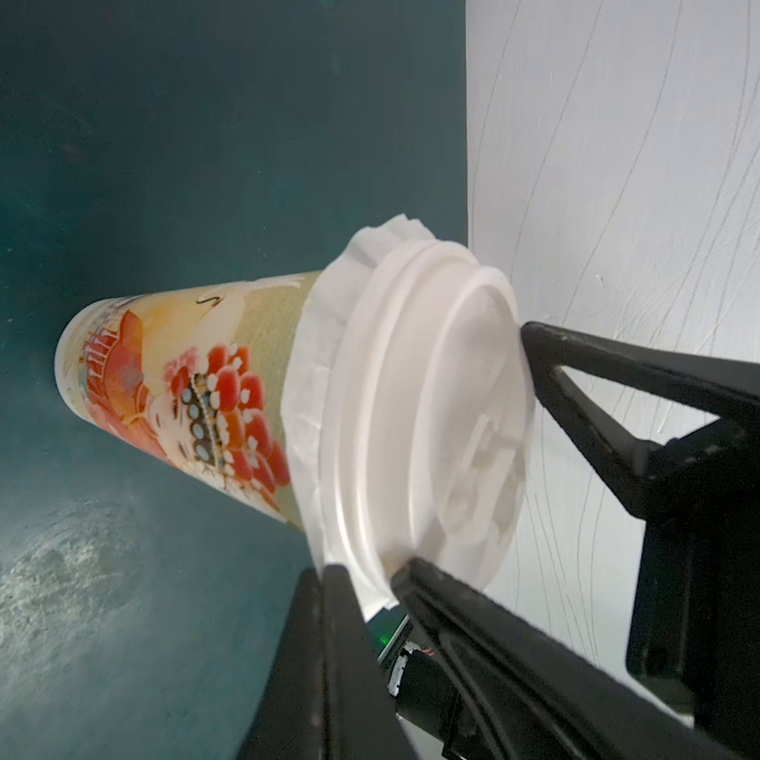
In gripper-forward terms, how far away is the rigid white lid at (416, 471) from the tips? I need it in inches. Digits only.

0.4

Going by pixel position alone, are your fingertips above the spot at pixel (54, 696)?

yes

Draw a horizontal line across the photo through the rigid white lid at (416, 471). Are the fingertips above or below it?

below

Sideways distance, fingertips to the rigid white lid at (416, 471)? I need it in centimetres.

1.9 right

